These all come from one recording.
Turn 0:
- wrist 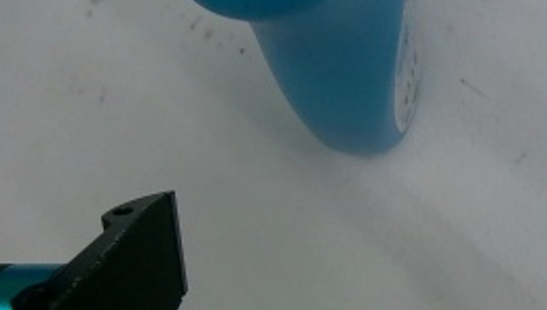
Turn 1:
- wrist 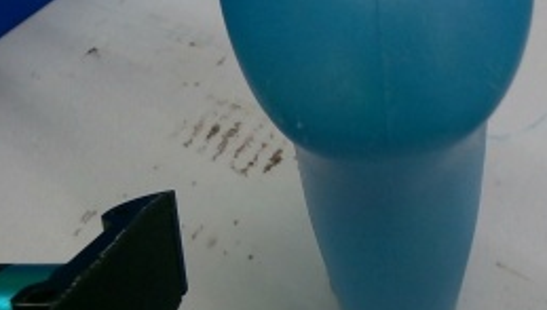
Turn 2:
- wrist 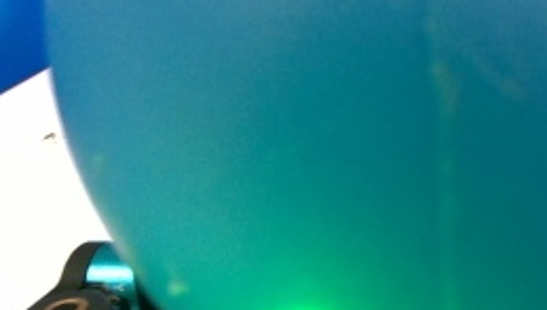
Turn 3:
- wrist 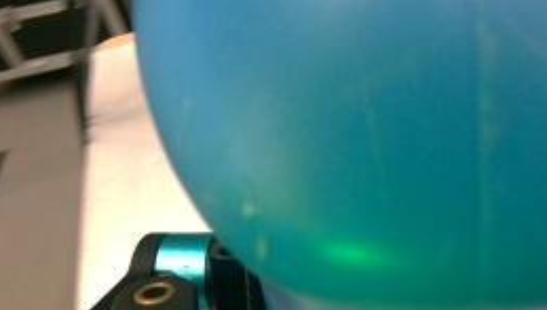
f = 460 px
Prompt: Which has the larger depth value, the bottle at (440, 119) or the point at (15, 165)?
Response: The point at (15, 165)

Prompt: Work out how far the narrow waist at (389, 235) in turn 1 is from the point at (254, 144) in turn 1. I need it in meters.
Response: 0.171 m

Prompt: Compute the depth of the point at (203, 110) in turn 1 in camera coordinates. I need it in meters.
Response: 0.288 m

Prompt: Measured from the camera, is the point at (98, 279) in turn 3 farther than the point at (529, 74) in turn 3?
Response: Yep

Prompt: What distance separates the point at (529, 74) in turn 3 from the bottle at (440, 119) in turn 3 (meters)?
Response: 0.009 m

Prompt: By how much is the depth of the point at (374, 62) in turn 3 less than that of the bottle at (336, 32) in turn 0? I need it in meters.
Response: 0.067 m

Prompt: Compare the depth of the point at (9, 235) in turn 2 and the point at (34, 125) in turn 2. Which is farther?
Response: The point at (34, 125) in turn 2

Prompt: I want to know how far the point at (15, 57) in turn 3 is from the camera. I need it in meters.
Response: 2.037 m

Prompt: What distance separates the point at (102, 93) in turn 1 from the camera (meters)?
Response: 0.321 m

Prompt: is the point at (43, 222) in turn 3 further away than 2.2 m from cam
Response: Nope

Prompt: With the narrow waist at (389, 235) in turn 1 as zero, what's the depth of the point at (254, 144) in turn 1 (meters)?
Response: 0.166 m

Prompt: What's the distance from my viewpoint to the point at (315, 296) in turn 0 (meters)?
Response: 0.212 m

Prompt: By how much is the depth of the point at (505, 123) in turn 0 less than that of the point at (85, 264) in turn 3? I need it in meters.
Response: 0.130 m

